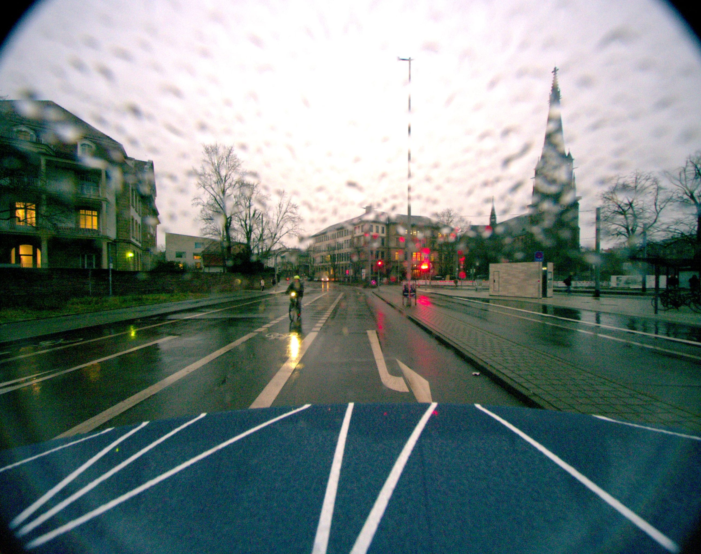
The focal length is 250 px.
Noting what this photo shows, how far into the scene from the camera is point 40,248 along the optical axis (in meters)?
27.4

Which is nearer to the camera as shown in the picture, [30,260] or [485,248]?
[30,260]

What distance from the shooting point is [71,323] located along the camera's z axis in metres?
9.40

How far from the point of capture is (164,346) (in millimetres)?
6475

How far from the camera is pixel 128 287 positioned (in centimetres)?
2234

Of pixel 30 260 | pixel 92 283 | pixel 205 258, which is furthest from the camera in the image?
pixel 205 258

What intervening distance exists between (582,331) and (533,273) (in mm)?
12516

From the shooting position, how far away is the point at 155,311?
12670 millimetres

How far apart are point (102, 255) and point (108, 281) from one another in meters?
13.1

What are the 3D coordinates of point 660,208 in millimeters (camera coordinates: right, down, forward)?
(52693, -12199, 41996)

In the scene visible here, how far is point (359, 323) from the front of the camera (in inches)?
360

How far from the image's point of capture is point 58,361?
5446 millimetres

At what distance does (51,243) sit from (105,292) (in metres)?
15.0

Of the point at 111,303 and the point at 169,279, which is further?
the point at 169,279

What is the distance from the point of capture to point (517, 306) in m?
19.5

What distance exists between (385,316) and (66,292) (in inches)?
1025

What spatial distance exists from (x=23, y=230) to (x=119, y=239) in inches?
308

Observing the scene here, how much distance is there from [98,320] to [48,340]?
9.91 feet

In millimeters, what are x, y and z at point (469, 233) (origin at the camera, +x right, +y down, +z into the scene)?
(30632, -11991, 64332)

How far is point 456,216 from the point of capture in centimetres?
6659

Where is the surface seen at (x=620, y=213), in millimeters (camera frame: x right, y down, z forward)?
(50822, -12494, 46547)

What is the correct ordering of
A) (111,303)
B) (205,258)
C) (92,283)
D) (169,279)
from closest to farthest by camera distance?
1. (111,303)
2. (92,283)
3. (169,279)
4. (205,258)

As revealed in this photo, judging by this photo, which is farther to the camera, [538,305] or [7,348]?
[538,305]
